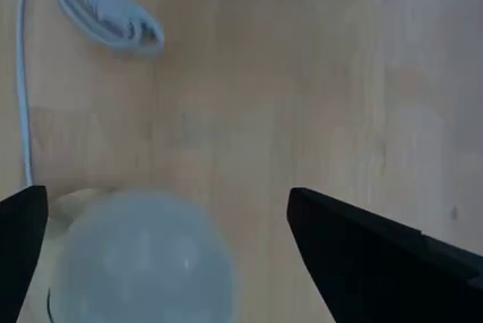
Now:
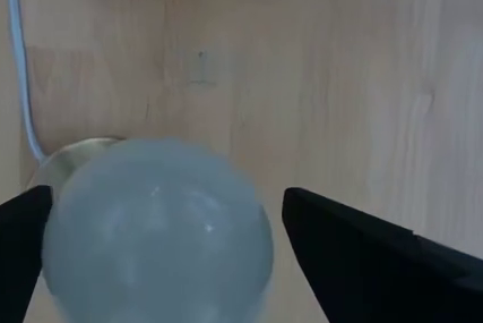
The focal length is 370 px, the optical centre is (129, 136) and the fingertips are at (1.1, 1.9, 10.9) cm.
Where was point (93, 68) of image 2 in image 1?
[89, 128]
